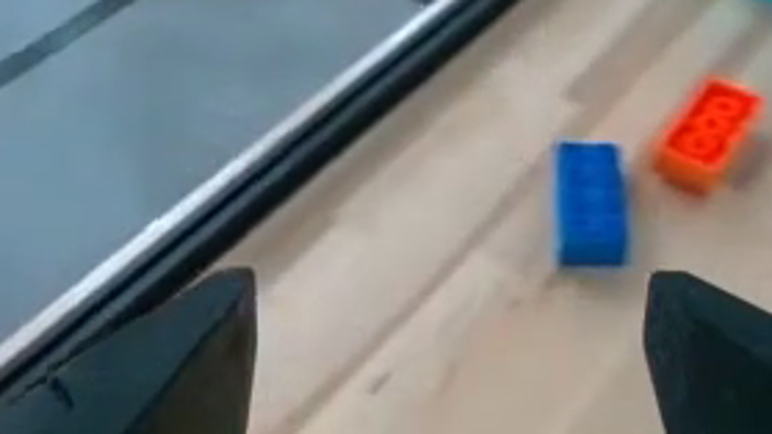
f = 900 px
The physical width of the blue brick at [590, 164] comes out to 3.2 cm.
The distance of the blue brick at [590, 164] from the red-orange block at [701, 139] is about 5.9 cm.
To fit around the red-orange block at [701, 139], the fingers should spread 3.4 cm.
